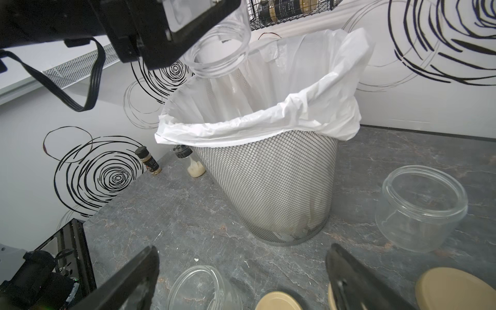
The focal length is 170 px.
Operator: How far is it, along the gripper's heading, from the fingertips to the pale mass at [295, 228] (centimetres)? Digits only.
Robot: 15.4
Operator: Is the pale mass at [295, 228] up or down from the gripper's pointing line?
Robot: down
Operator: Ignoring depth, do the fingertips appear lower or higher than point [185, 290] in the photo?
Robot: higher
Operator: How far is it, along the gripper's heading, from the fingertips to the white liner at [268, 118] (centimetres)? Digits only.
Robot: 7.9
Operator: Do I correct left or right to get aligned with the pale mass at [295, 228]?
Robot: right
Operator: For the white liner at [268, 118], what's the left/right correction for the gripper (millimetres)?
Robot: 20 to the right
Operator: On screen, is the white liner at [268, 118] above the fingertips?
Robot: yes
